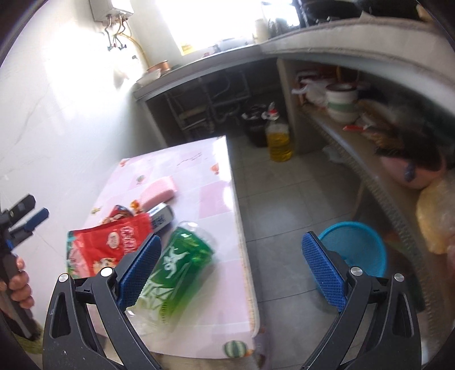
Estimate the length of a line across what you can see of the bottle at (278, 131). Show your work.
Physical size ≈ 15.1 cm
Opposite edges: (265, 134), (289, 129)
Apparent size = √((289 − 265)² + (134 − 129)²) = 25 px
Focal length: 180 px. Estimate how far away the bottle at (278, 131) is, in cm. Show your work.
Depth = focal length × physical size / apparent size = 180 × 15.1 / 25 = 108.7 cm
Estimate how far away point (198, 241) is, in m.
0.224
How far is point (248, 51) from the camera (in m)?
0.845
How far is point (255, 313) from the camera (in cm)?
17.1
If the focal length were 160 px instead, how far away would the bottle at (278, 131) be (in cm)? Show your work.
Depth = focal length × physical size / apparent size = 160 × 15.1 / 25 = 96.6 cm
